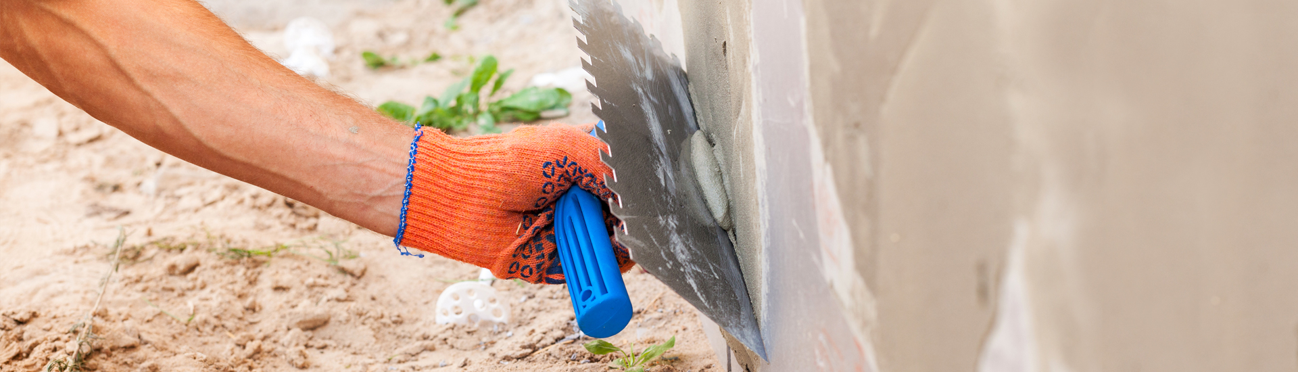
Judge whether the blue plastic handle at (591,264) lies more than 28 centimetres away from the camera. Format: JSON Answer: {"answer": true}
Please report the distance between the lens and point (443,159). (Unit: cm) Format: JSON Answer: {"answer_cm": 63.2}
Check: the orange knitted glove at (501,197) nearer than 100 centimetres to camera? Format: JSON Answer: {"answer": true}
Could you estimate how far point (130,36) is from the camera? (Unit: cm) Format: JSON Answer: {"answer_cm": 59.5}
